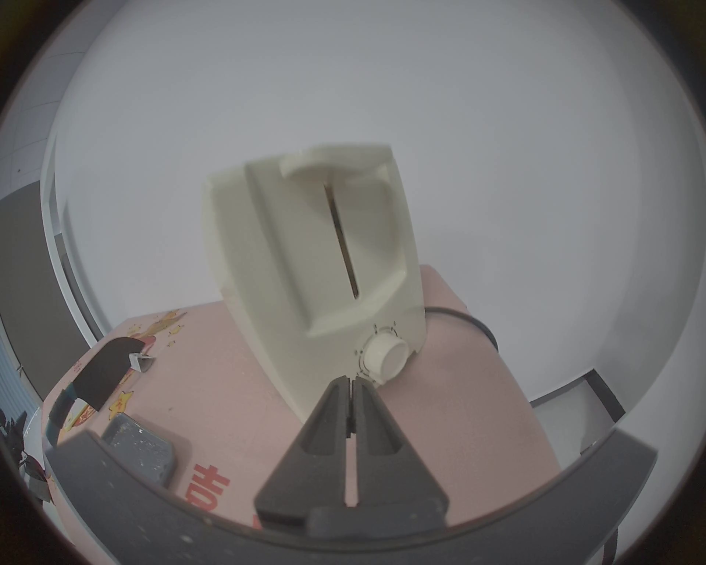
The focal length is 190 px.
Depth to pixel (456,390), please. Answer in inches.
Depth: 4.6 in.
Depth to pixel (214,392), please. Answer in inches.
Depth: 6.0 in.
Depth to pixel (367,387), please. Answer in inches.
Depth: 3.1 in.
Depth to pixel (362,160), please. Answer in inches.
Depth: 3.6 in.
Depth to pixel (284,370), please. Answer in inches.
Depth: 3.5 in.
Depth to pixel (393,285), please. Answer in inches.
Depth: 4.9 in.
